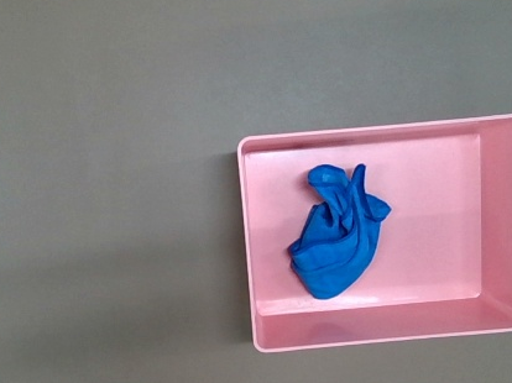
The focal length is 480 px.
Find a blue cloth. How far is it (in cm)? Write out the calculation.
Location: (333, 253)
Edges: (322, 298), (355, 168)
Size in pixels = √((355 - 322)² + (298 - 168)²) = 134 px
Actual size ≈ 16.8 cm
Depth = focal length · actual size / size in pixels = 480 · 16.8 / 134 = 60.2 cm
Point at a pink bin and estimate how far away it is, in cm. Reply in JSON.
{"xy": [454, 268], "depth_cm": 62.3}
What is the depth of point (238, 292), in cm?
63.3
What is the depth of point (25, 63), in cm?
59.0
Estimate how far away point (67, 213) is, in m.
0.618
